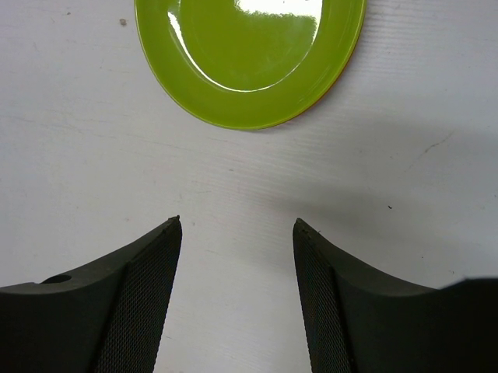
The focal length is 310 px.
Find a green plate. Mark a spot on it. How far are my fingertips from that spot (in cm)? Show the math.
Where the fingertips would meet: at (236, 225), depth ≈ 14.9 cm
Green plate: at (244, 64), depth ≈ 21.6 cm
Forward = object depth − fingertip depth = 21.6 − 14.9 = 6.7 cm
Right of the fingertips ≈ 0.3 cm
Down from the fingertips ≈ -10.7 cm
Distance = √(forward² + right² + down²) = √(6.7² + 0.3² + (-10.7)²) = 12.6 cm
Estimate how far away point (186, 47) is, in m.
0.22
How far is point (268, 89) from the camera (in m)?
0.21
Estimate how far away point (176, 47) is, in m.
0.22
